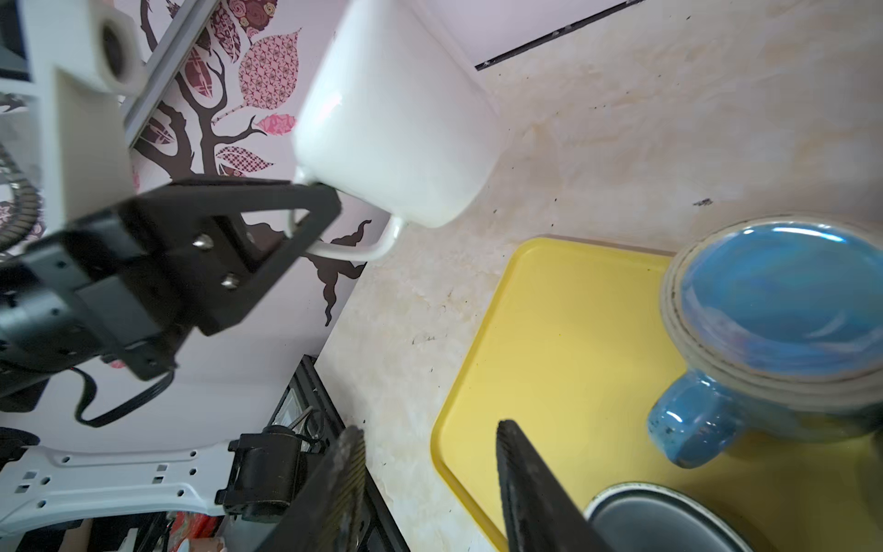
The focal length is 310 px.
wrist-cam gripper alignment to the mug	0 inches to the left and 3 inches up
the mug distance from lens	5 inches
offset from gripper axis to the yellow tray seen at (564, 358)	5 inches to the right and 5 inches down
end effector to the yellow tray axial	6 inches
